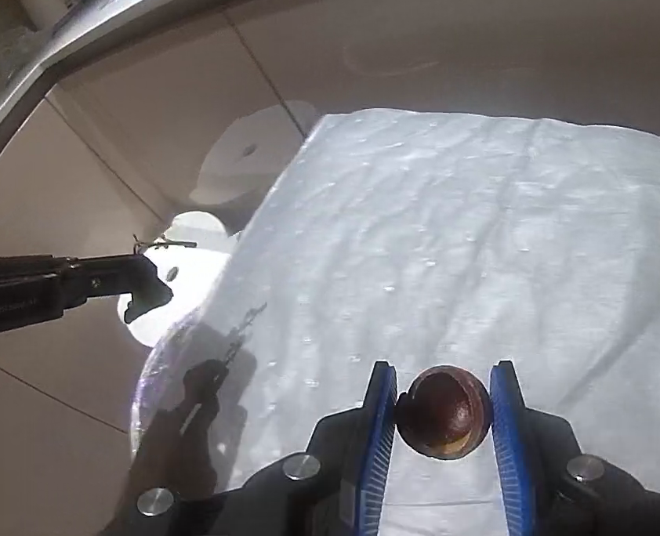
Input: Give the pixel coordinates of the dark red fruit shell.
Output: 444,410
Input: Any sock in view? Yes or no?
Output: no
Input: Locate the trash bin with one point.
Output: This photo doesn't show any trash bin.
Input: Please tell me the depth of the point at 422,286 as seen from the camera. (Unit: centimeters) Use a full sentence.
Output: Judging by eye, the point at 422,286 is 26.7 cm from the camera.
